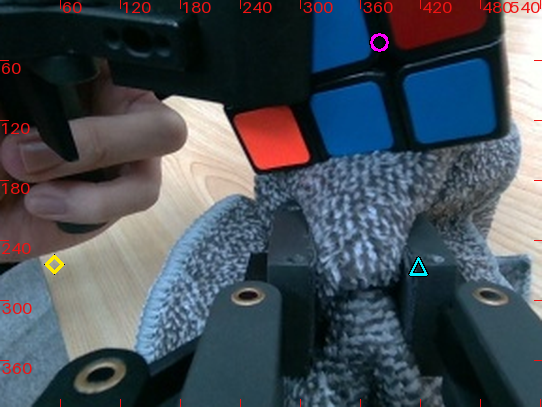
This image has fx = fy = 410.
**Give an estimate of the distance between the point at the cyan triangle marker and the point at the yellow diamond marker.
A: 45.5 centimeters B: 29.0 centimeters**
B

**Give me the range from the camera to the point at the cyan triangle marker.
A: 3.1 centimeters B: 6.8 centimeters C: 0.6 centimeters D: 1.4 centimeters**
B

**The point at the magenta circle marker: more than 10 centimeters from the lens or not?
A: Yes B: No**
B

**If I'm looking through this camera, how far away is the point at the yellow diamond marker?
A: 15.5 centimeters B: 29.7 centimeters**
B

